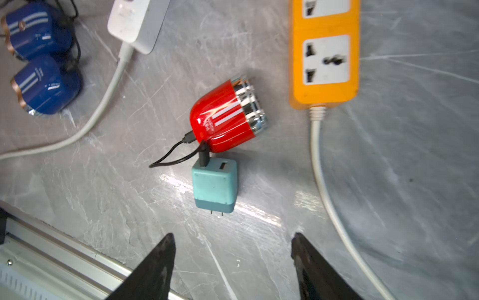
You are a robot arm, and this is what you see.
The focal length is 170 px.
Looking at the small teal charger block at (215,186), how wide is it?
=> 1.7 inches
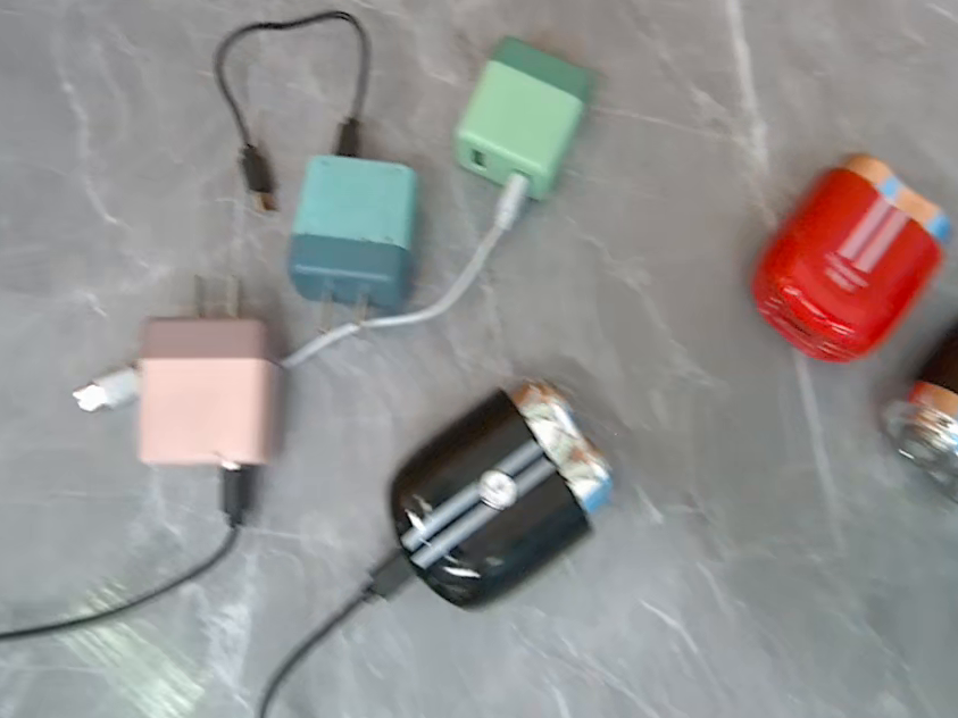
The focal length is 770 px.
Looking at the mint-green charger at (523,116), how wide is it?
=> 1.6 inches
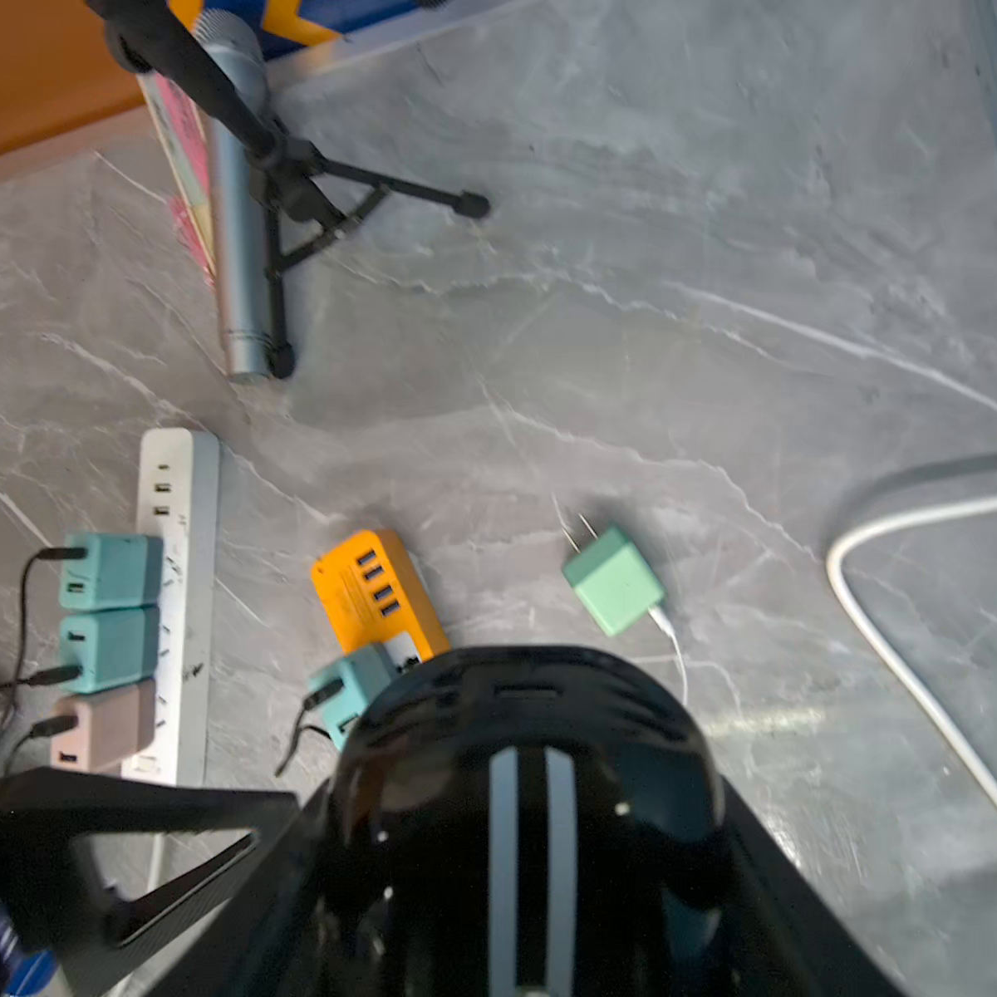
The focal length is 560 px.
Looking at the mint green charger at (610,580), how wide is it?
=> 1.6 inches
